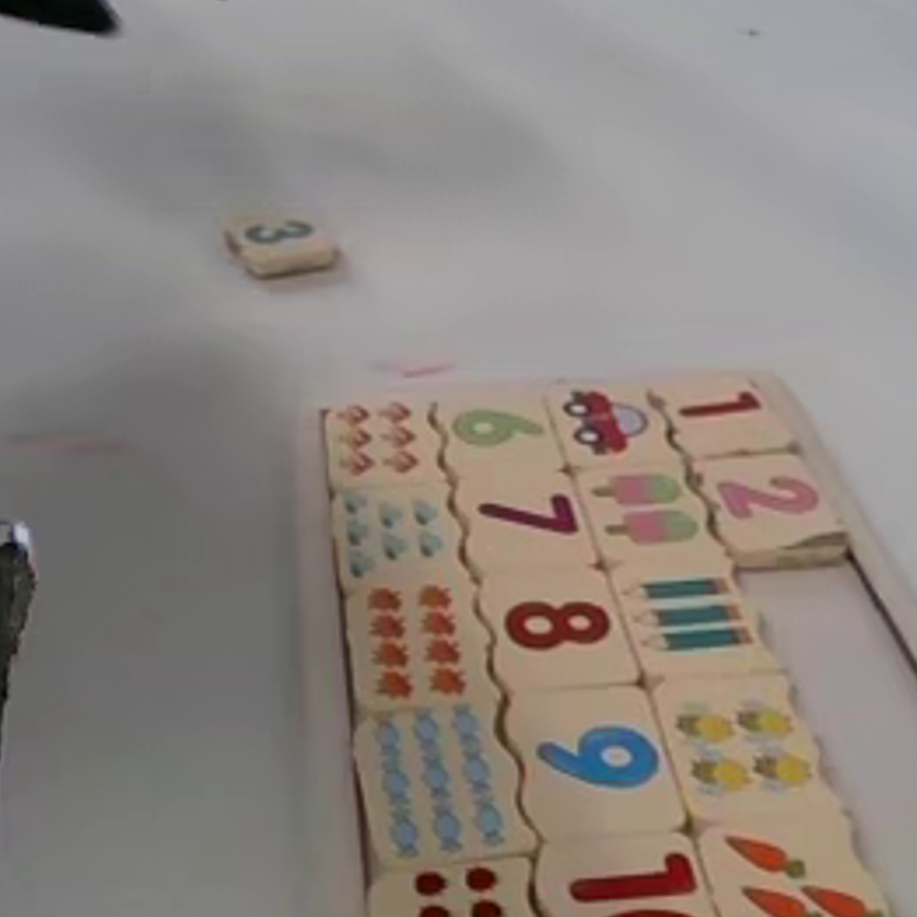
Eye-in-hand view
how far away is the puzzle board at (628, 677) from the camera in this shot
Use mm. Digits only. 265
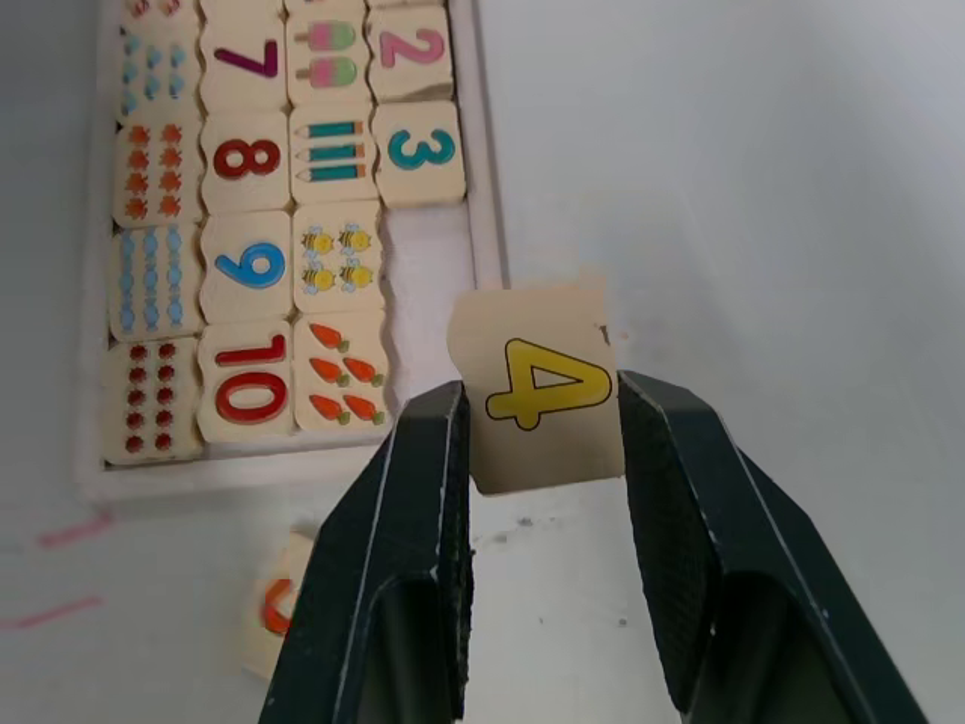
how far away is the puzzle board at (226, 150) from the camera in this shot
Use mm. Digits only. 188
